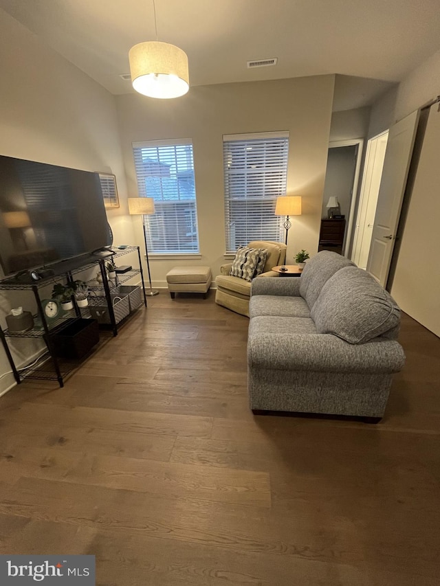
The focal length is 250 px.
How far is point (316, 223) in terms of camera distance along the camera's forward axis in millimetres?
3818

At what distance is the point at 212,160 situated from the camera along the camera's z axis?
12.4 feet

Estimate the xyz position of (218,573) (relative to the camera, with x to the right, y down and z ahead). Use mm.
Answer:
(-4, 1154, 1047)

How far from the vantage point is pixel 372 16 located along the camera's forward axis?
85.7 inches

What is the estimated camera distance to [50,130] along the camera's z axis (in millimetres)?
2541

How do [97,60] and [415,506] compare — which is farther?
[97,60]

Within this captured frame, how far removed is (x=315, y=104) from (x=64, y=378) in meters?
4.31

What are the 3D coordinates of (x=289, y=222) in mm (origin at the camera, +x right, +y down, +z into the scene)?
(1052, -1068, 3875)

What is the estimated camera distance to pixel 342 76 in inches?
128

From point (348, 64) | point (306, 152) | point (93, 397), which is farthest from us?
point (306, 152)

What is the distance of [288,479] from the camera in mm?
1391

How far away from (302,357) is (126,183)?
12.7 ft

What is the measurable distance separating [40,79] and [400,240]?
4.40 m

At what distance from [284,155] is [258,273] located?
180cm

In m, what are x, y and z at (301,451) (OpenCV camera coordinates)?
(0.49, 0.96, 1.54)

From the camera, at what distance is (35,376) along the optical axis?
226 centimetres

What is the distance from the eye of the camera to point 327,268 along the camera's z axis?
7.39 ft

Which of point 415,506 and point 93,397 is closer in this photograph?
point 415,506

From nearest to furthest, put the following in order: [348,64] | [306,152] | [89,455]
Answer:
[89,455] < [348,64] < [306,152]

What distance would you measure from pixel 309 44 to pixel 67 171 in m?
2.74

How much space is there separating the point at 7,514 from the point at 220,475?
3.51ft

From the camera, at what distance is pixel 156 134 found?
376 centimetres
